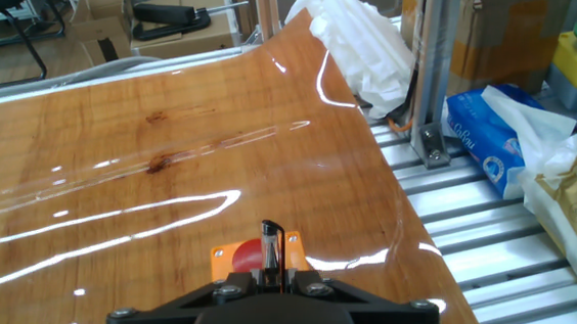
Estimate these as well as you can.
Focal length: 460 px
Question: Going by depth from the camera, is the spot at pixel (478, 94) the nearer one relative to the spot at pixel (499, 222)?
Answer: No.

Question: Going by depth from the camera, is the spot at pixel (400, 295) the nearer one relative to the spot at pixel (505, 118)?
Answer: Yes.

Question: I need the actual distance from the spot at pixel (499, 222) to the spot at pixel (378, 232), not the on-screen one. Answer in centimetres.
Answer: 12.2

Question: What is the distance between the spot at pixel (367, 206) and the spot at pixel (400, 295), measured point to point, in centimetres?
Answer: 10.5

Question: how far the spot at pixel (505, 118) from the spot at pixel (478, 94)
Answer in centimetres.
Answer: 6.1

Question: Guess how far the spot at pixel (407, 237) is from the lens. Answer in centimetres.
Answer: 46.3

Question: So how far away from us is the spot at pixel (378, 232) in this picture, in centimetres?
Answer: 47.1

